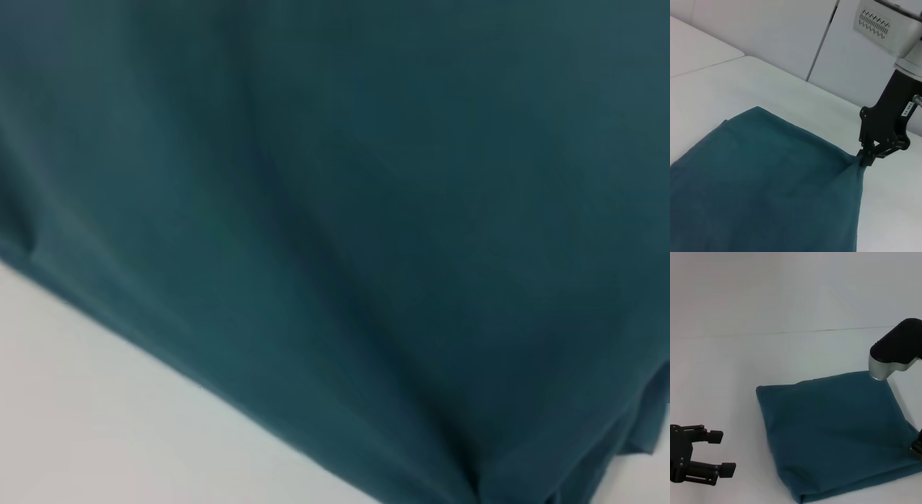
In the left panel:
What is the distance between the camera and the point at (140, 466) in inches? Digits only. 8.9
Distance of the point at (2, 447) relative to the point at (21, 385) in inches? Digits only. 0.9
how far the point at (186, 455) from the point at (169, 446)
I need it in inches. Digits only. 0.3
